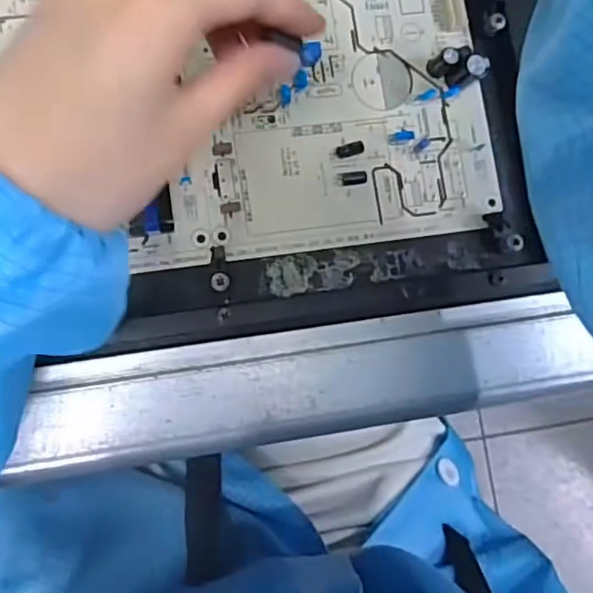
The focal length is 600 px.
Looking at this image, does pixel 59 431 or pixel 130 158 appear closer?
pixel 130 158

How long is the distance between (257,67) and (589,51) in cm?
9.8

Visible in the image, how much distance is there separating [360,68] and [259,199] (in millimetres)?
84

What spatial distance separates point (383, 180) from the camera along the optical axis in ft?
0.97

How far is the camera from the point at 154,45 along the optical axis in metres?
0.14

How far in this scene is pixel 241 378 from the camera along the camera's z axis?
26.8 cm

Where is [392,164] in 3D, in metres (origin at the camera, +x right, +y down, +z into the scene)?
(0.046, -0.065, 0.297)

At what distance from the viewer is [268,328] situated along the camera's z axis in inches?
11.14

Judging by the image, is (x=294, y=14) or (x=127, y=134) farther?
(x=294, y=14)

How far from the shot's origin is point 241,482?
423mm

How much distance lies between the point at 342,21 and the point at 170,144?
164 mm

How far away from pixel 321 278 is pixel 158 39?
16.1 cm

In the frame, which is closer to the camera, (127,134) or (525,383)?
(127,134)

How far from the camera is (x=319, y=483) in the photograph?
45.8 cm

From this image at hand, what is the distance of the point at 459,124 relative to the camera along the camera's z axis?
30.3 centimetres

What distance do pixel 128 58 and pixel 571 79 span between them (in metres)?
0.14

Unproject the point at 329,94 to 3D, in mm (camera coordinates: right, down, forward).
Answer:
(16, -99, 290)

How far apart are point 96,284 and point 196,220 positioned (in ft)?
0.41

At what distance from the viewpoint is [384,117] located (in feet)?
0.97

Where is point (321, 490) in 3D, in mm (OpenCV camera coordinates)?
(16, 135, 455)

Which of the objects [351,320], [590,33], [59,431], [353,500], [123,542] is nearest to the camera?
[590,33]

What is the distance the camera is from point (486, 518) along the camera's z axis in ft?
1.80

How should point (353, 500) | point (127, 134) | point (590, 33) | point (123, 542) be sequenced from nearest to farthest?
point (127, 134) < point (590, 33) < point (123, 542) < point (353, 500)
